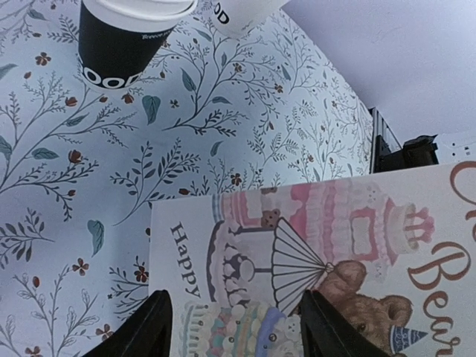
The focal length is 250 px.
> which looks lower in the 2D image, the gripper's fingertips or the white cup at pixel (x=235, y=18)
the gripper's fingertips
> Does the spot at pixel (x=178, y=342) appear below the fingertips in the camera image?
yes
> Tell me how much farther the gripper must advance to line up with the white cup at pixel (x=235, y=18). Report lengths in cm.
30.5 cm
